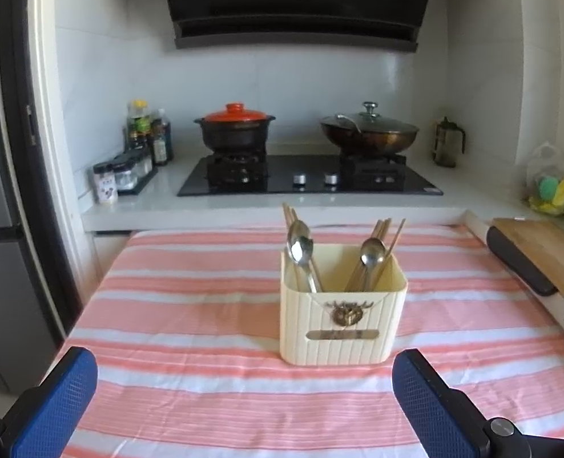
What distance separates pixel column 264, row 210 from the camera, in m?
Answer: About 0.829 m.
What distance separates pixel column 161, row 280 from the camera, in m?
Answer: About 0.633 m.
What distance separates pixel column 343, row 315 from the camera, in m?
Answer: About 0.417 m.
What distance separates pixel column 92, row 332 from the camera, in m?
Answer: About 0.489 m.
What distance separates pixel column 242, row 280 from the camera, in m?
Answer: About 0.639 m.
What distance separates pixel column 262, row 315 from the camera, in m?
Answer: About 0.552 m.
